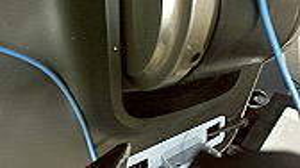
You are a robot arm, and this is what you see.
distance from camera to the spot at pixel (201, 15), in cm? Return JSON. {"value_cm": 8.1}
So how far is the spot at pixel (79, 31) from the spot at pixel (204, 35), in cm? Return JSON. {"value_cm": 9.6}
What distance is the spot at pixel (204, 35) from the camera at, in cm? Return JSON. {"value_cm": 8.9}
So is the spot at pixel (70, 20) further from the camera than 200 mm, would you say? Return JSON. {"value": false}
